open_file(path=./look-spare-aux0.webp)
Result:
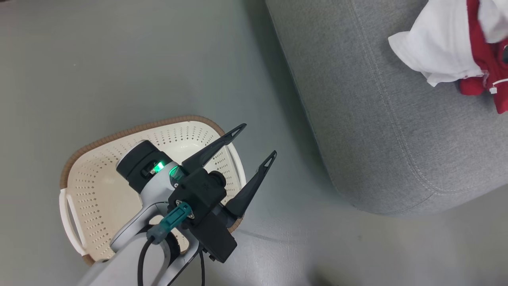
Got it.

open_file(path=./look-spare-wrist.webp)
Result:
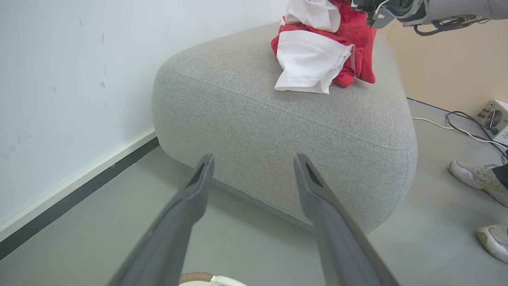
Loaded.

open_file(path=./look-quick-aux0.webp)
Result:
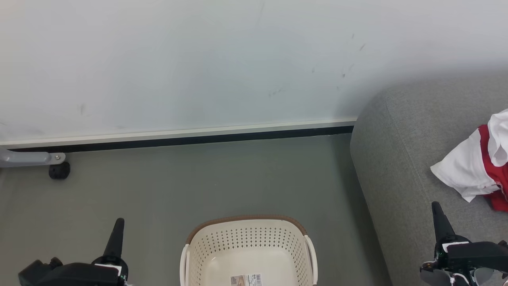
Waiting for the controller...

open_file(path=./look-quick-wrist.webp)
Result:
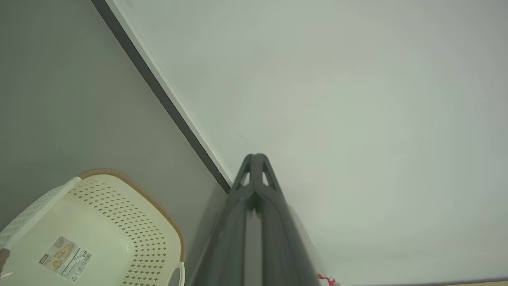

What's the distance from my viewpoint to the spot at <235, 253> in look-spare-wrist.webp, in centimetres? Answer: About 43.8 cm.
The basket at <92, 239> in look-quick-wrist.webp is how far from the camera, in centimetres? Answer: Close to 40.3 cm.
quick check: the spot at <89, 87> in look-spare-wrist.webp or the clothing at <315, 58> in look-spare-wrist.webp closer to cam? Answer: The clothing at <315, 58> in look-spare-wrist.webp sits closer.
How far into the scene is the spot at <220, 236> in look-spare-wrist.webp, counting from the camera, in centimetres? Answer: The depth is 46.4 cm.
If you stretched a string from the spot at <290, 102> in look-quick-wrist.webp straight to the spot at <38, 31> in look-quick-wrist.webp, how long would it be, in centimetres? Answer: Looks like 62.9 cm.
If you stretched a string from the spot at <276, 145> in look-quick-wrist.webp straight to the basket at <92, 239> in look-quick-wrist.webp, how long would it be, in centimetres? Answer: Roughly 56.6 cm in a straight line.
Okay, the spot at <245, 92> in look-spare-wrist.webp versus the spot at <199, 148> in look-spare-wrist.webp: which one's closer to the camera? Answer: The spot at <245, 92> in look-spare-wrist.webp, I think.
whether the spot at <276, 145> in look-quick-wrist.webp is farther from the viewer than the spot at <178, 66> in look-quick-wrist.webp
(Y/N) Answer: Y
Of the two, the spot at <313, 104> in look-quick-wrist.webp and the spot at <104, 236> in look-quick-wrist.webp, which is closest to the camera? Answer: Should be the spot at <104, 236> in look-quick-wrist.webp.
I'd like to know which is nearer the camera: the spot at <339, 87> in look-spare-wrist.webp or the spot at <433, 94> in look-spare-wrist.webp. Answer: Closer: the spot at <339, 87> in look-spare-wrist.webp
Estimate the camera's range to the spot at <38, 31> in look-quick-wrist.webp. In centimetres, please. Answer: 40.8 cm from the camera.
